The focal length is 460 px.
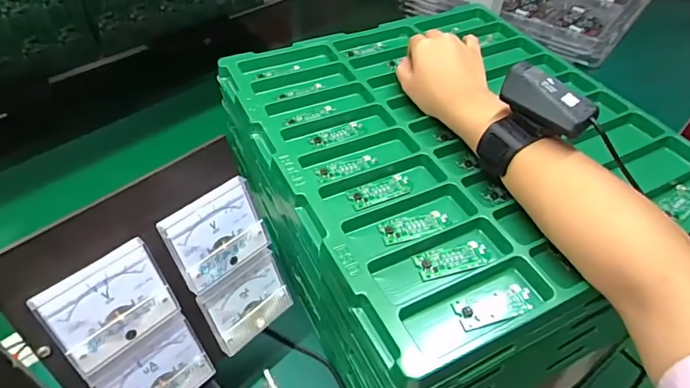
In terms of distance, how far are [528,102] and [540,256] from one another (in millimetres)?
123

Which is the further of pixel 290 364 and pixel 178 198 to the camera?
pixel 290 364

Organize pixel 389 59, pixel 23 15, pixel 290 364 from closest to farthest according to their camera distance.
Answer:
pixel 290 364, pixel 389 59, pixel 23 15

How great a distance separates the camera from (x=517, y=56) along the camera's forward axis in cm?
57.9

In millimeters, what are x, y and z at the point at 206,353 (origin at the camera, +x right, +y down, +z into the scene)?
(-98, 112, 326)

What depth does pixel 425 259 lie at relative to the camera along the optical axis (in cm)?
34.8

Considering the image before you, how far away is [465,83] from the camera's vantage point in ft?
1.383

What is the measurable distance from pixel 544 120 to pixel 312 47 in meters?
0.291

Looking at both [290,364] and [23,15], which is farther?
[23,15]

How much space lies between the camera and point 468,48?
46.2 centimetres

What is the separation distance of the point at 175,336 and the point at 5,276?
0.356ft

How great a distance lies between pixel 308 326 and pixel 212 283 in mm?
159

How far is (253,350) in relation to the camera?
0.417m

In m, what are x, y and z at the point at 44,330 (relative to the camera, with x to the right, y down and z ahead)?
(-0.165, 0.075, 0.253)

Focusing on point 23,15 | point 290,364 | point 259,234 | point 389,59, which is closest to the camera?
point 259,234

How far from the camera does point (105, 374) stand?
28.1 centimetres

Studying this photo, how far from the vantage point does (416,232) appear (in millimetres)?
368

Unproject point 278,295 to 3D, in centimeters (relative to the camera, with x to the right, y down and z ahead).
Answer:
(-5.2, 8.0, 36.4)

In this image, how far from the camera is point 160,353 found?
0.306m

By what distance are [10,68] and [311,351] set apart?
0.572 metres

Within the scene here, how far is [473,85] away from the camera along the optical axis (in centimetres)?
41.9

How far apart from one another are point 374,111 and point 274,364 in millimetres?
263

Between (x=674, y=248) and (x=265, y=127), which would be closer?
(x=674, y=248)
